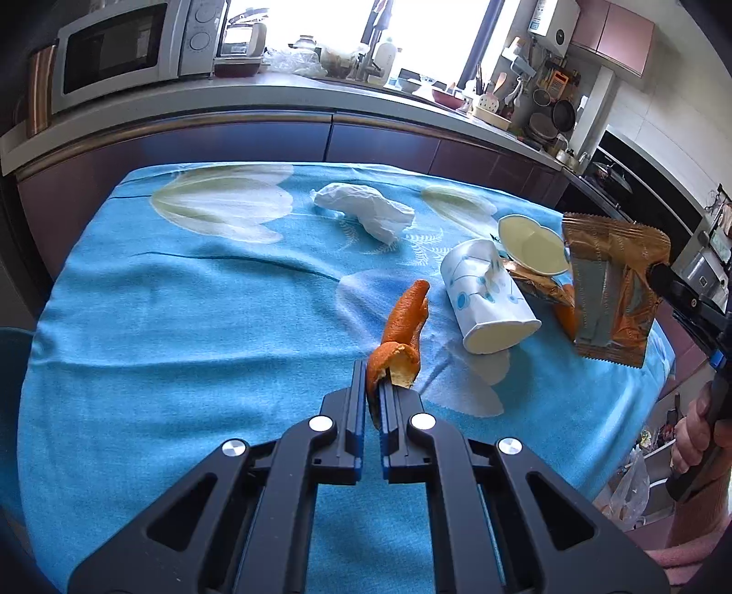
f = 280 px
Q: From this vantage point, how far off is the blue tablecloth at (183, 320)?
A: About 146mm from the camera.
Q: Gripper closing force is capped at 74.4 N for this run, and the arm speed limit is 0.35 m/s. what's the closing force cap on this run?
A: The closing force is capped at 74.4 N.
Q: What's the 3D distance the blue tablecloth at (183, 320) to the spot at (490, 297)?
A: About 200mm.
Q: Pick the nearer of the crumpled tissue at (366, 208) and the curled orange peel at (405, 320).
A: It looks like the curled orange peel is nearer.
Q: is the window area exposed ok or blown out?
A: It's blown out, the window is mostly pure white.
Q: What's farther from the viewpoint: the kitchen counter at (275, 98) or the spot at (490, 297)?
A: The kitchen counter is further.
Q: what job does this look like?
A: Looks like clearing rubbish off a table with grippers.
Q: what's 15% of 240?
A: 36
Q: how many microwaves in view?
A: There is one microwave, on the counter at the upper left.
